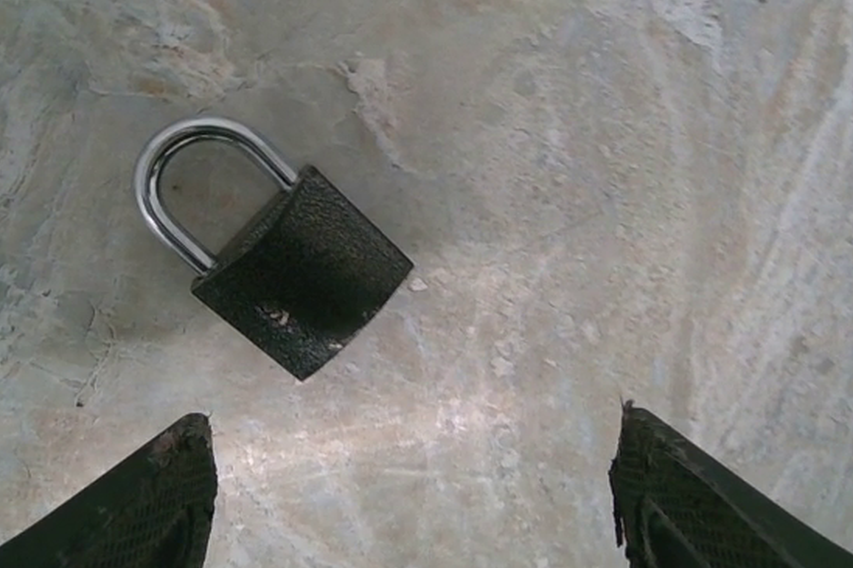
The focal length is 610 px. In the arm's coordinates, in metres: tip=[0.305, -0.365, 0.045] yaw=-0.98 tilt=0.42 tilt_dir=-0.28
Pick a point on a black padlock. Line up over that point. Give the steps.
Black padlock: pixel (299, 272)
Spot straight below the gripper: (356, 354)
Gap right in the image ~ -0.012 m
Gap up in the image ~ 0.023 m
Image right, in the arm's axes = (cos(yaw), sin(yaw)) = (cos(-0.98), sin(-0.98)) = (0.557, -0.830)
Image up, in the arm's axes = (-sin(yaw), cos(yaw)) = (0.830, 0.557)
Move = gap right * image right + gap up * image up = -0.012 * (0.557, -0.830) + 0.023 * (0.830, 0.557) = (0.012, 0.023) m
New position = tip + move = (0.305, -0.365) + (0.012, 0.023) = (0.317, -0.342) m
Distance to move = sqrt(0.012**2 + 0.023**2) = 0.026 m
Lined up to begin with (within 0.02 m)? 0.026 >= 0.02, so no
